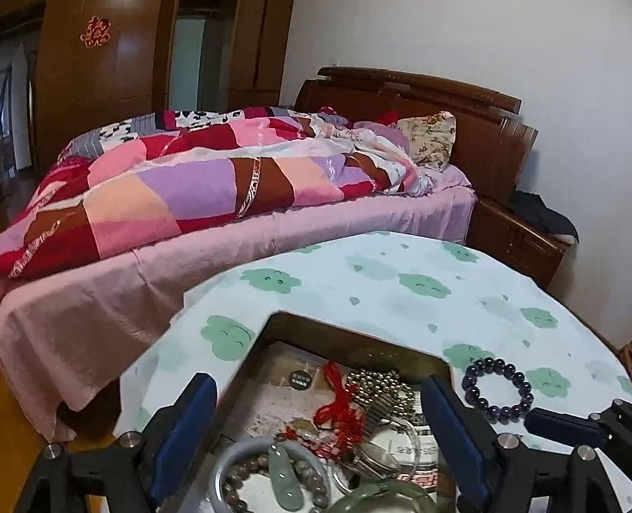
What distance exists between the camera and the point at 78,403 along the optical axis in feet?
1.774

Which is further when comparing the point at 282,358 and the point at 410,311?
the point at 410,311

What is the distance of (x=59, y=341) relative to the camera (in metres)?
0.488

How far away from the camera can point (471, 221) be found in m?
1.426

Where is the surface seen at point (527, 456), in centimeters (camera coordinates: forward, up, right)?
(5.4, -5.2, 5.8)

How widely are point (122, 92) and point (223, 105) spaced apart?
1.068m

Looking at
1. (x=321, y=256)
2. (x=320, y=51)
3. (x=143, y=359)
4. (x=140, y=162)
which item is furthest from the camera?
(x=320, y=51)

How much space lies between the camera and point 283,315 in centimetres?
23.2

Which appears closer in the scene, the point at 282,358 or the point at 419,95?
the point at 282,358

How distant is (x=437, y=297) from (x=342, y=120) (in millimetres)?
1842

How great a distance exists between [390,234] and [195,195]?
490 millimetres

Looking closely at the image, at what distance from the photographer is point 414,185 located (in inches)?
46.96

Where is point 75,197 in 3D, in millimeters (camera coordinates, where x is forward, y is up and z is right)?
(664, 196, -682)

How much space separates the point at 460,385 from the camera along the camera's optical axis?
0.796 ft

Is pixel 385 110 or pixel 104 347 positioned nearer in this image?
pixel 104 347

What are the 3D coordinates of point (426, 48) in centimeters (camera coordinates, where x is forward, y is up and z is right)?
(169.5, 150.6, 76.0)

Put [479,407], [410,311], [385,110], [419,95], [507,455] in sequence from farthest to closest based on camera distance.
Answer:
[385,110], [419,95], [410,311], [479,407], [507,455]

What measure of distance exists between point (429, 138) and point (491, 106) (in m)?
0.471

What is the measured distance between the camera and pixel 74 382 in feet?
1.735

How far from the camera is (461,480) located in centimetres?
6.2

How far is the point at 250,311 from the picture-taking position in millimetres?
284

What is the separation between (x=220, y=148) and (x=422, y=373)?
37.84 inches

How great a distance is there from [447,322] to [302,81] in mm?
3195
